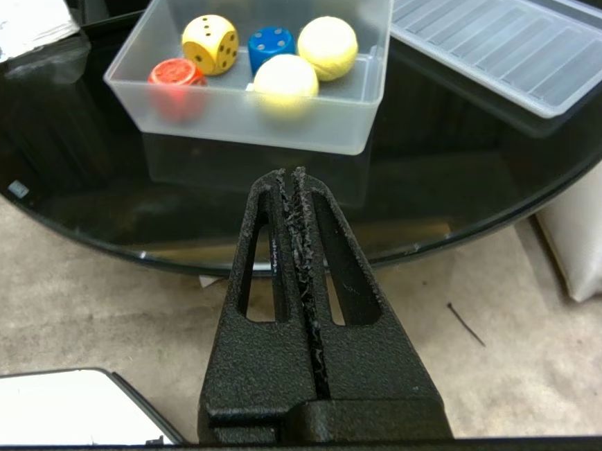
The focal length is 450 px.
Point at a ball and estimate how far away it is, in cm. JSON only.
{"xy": [328, 39], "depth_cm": 44.3}
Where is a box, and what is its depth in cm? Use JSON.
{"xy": [331, 127], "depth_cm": 39.4}
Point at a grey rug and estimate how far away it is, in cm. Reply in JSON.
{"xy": [26, 304], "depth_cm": 84.7}
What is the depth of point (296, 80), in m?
0.406
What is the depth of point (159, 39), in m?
0.498
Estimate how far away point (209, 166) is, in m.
0.447
